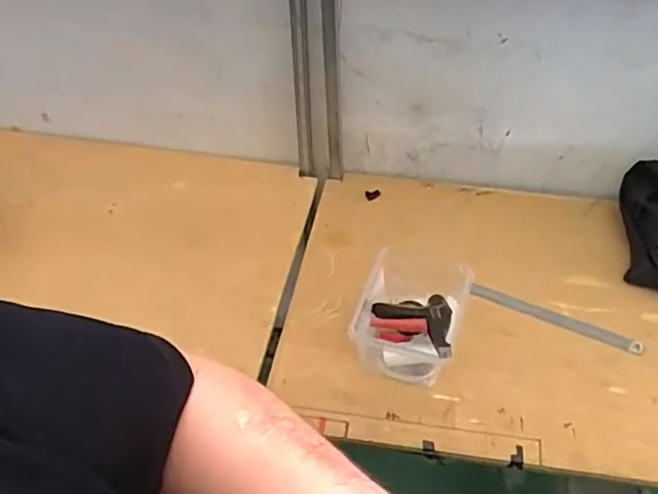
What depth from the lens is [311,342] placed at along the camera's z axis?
0.98 m

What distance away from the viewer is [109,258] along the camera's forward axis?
1144 mm

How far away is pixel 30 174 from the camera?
4.185ft

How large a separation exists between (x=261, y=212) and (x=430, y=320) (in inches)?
17.97

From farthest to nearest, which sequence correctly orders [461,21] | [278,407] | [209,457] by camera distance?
[461,21], [278,407], [209,457]

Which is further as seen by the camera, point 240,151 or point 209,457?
point 240,151

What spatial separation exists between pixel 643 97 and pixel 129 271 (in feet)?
3.44

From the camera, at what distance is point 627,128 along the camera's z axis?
3.641ft

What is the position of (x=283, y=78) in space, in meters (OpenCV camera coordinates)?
(-0.093, -0.351, 1.206)

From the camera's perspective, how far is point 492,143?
3.939 feet

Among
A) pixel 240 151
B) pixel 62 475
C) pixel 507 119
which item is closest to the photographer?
pixel 62 475

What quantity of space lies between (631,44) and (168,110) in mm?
954

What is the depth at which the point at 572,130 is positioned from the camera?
1133mm

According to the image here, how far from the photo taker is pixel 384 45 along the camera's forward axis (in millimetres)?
1063

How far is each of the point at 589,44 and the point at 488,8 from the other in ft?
0.65

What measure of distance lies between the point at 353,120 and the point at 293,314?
439mm

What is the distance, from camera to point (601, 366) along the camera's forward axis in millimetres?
936

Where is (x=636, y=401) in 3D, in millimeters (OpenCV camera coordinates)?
(500, 250, 897)

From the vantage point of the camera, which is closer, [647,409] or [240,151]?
[647,409]

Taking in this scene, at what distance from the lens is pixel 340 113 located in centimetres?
120.6

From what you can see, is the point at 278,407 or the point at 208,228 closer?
the point at 278,407

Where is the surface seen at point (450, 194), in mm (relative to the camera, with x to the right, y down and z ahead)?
(264, -114, 1225)

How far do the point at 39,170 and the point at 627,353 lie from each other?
1.23 m
